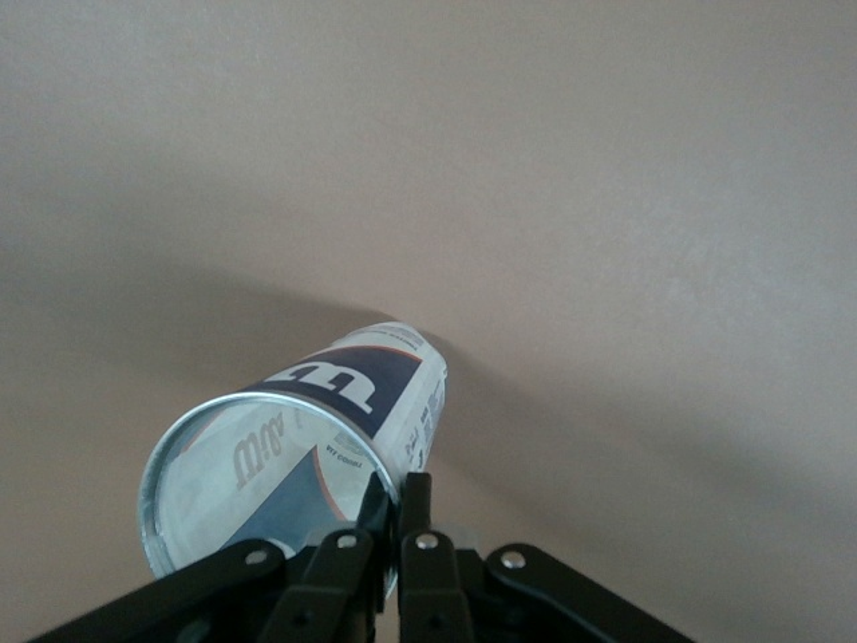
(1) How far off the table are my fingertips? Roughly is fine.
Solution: ~198 millimetres
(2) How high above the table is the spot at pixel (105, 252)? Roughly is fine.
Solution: ~0 millimetres
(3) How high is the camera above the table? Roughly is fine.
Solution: ~347 millimetres
